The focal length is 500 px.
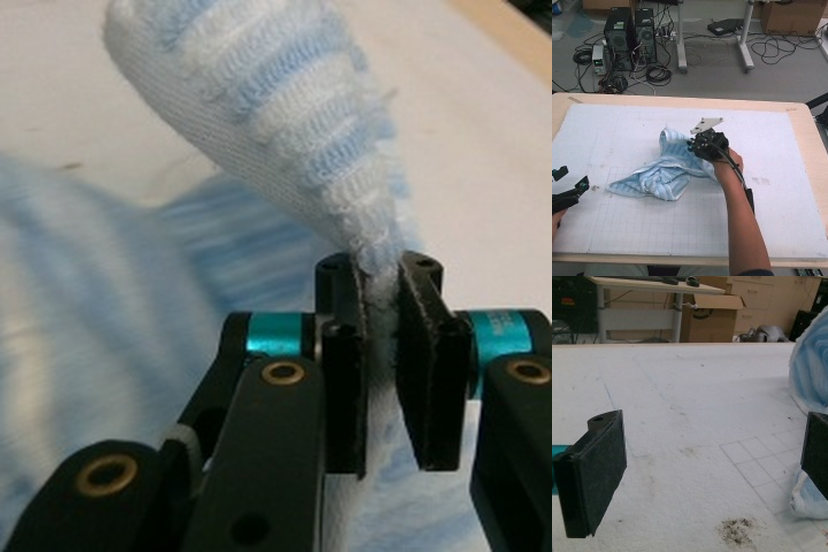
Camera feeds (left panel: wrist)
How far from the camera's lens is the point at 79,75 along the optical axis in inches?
9.35

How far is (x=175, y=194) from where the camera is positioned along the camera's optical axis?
0.208 metres

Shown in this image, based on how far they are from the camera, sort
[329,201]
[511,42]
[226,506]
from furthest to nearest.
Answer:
[511,42], [329,201], [226,506]

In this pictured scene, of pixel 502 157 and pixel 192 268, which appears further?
pixel 502 157

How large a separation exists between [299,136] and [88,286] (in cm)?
12.0

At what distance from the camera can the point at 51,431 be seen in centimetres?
15.8

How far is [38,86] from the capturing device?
0.231 m

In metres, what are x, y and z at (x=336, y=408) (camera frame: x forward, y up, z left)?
(0.077, -0.021, -0.010)

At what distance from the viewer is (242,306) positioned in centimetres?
18.5

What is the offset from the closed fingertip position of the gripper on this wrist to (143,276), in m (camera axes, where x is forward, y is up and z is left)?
(0.076, 0.006, 0.067)

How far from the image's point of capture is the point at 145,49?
9.5 centimetres

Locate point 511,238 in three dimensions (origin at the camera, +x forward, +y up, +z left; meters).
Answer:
(0.213, 0.017, -0.105)

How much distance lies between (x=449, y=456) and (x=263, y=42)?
77 mm

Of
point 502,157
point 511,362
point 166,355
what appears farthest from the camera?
point 502,157

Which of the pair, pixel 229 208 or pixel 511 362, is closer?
pixel 511 362

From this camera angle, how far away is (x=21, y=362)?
6.59 inches

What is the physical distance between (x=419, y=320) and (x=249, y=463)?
4.1 centimetres

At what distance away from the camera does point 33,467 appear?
15.2 cm

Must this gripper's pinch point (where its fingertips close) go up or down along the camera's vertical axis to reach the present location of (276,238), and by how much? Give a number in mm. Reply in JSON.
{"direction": "up", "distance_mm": 22}

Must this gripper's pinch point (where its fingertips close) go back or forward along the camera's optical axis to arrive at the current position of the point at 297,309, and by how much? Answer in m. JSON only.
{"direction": "forward", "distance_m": 0.075}

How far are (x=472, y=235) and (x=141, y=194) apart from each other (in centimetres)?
14.0

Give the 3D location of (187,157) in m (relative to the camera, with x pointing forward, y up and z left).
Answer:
(0.219, 0.051, 0.037)

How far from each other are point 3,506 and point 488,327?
0.464 ft

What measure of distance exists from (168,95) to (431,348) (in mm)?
69

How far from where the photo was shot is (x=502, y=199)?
0.224m

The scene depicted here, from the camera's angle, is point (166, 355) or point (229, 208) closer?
point (166, 355)

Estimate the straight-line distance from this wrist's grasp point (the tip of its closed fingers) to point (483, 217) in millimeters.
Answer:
134
